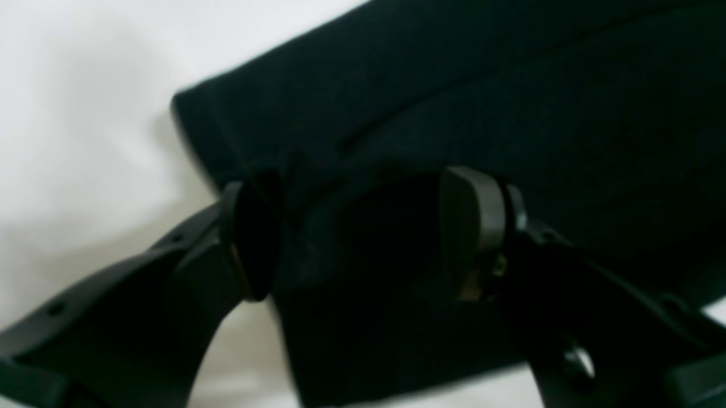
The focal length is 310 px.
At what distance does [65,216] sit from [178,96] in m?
0.090

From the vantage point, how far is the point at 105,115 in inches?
5.59

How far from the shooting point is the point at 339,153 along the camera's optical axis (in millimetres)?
117

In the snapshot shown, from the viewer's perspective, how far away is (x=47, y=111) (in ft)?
0.479

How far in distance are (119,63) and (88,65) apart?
0.016 m

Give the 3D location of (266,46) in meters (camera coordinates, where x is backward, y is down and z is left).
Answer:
(-0.127, -0.067, 0.042)

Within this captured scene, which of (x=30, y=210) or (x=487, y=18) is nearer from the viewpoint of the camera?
(x=487, y=18)

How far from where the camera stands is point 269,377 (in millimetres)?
156

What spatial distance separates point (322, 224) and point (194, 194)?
0.223 feet

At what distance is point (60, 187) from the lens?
0.152 metres

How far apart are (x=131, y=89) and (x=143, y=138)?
0.072ft

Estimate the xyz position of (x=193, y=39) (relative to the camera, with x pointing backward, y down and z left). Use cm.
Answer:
(-13.1, -7.2, 7.5)

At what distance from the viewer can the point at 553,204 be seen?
0.399 ft

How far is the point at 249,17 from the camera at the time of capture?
0.126 m

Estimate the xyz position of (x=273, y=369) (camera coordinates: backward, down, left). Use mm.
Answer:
(-155, 82, 48)

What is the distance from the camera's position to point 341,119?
0.116 meters

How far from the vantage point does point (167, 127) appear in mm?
139

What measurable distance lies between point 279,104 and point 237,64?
3.3 cm

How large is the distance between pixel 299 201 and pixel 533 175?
0.092 metres
